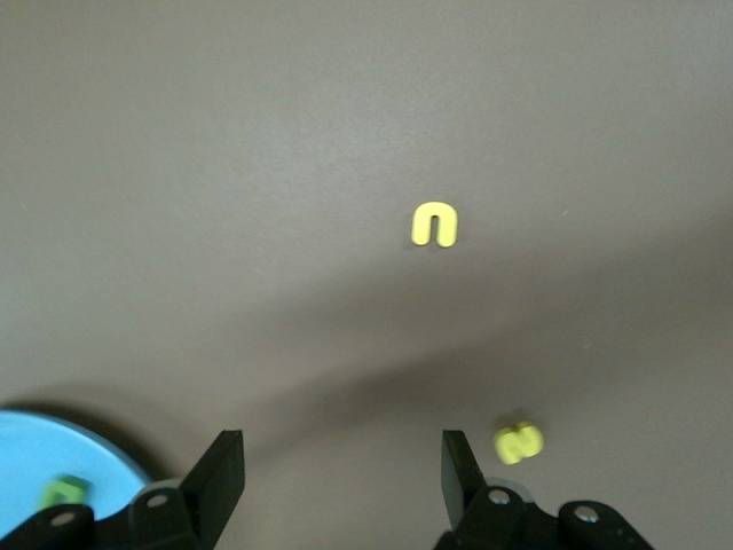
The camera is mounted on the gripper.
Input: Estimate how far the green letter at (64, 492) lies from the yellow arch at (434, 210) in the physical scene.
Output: That's roughly 277 millimeters.
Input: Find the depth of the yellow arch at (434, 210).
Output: The depth is 246 millimeters.
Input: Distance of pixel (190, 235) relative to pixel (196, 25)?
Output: Looks like 114 millimeters.
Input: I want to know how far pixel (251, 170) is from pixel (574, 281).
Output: Approximately 196 millimeters.
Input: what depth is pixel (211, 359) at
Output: Estimated at 264 millimeters.
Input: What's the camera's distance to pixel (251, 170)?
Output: Roughly 250 millimeters from the viewpoint.
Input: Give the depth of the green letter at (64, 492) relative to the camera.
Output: The camera is 265 millimeters from the green letter at (64, 492).
